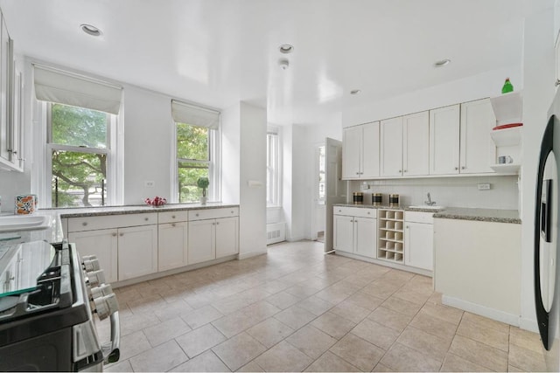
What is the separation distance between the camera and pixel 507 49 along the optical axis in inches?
98.9

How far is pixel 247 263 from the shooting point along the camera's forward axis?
12.6 feet

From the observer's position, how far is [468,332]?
202cm

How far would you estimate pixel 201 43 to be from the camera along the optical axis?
94.3 inches

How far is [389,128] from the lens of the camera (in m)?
3.85

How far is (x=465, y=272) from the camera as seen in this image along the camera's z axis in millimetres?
2383

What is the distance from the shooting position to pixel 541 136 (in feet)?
6.55

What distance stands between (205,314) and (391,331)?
1654 mm

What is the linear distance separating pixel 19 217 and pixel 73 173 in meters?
1.37

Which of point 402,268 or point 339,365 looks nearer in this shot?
point 339,365

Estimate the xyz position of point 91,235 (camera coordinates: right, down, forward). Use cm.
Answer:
(-205, 53, 264)

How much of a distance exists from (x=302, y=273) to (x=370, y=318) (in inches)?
48.7

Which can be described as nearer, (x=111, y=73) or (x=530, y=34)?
(x=530, y=34)

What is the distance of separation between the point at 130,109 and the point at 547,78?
4.47 m

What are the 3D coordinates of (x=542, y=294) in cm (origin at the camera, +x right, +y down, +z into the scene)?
(139, 57, 128)

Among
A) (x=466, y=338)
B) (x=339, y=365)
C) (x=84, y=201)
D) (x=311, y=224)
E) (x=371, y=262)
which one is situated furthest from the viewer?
(x=311, y=224)

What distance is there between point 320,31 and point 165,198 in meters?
3.02

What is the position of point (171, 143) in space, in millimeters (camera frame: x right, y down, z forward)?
(-1698, -674, 3814)

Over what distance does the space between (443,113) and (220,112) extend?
3.51 metres

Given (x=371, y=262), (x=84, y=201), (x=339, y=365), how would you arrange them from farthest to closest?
(x=371, y=262) → (x=84, y=201) → (x=339, y=365)

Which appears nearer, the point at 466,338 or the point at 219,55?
the point at 466,338

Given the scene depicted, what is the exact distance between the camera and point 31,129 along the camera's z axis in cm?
270

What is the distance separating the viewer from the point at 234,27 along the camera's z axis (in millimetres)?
2170
